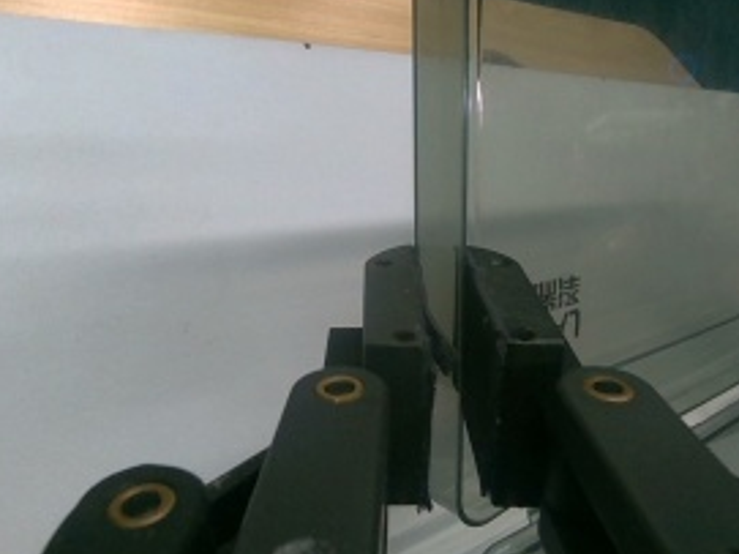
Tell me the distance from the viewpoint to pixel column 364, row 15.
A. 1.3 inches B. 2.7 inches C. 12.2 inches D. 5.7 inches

C

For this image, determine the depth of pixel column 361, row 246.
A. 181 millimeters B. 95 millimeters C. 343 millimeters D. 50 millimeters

A

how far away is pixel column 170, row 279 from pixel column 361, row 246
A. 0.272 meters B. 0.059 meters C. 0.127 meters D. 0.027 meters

B

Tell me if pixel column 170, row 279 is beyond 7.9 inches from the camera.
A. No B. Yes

A

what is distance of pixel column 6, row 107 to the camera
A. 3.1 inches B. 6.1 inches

B

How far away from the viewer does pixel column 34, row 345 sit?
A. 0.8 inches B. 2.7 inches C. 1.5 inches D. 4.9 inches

D

